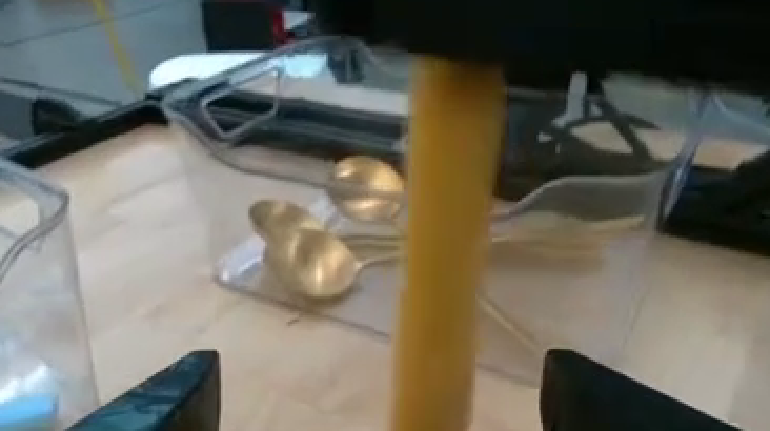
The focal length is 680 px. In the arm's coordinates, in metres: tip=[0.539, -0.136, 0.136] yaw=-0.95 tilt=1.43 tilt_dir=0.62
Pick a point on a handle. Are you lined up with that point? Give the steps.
Handle: pixel (19, 417)
Spot straight below the gripper: (375, 387)
Gap right in the image ≈ -0.146 m
Gap up in the image ≈ 0.151 m (as if seen from straight overhead; perspective puts the point's pixel below the landing spot)
Image right, in the arm's axes = (cos(yaw), sin(yaw)) = (cos(-0.95), sin(-0.95)) = (0.582, -0.813)
Image up, in the arm's axes = (-sin(yaw), cos(yaw)) = (0.813, 0.582)
Move = gap right × image right + gap up × image up = -0.146 × (0.582, -0.813) + 0.151 × (0.813, 0.582) = (0.038, 0.207) m
Target = tip + move = (0.539, -0.136) + (0.038, 0.207) = (0.577, 0.071) m
Length of the move = √(0.038² + 0.207²) = 0.210 m
Lined up (within 0.02 m)? 0.210 ≥ 0.02, so no
